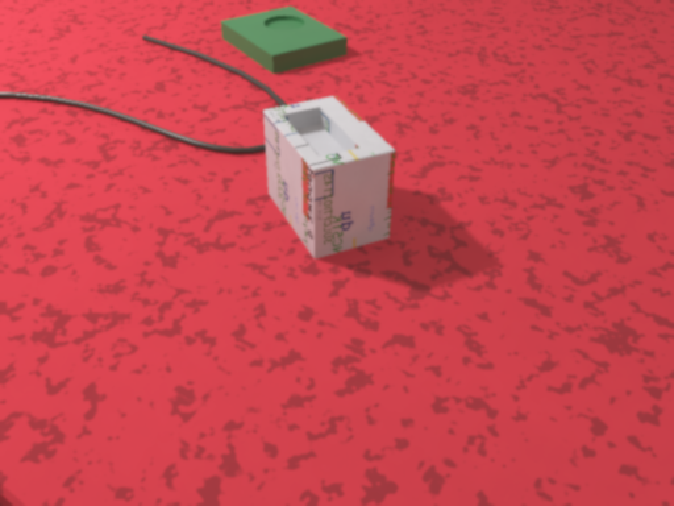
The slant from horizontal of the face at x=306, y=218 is 90 degrees.
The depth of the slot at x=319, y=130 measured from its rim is 1 cm.
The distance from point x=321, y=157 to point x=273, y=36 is 24 cm.
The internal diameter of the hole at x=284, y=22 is 3 cm.
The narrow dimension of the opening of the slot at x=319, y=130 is 2 cm.
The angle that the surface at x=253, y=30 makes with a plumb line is 90 degrees.
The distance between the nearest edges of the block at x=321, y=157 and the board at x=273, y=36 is 14 cm.
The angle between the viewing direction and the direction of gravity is 51 degrees.
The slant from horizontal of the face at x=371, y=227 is 90 degrees.
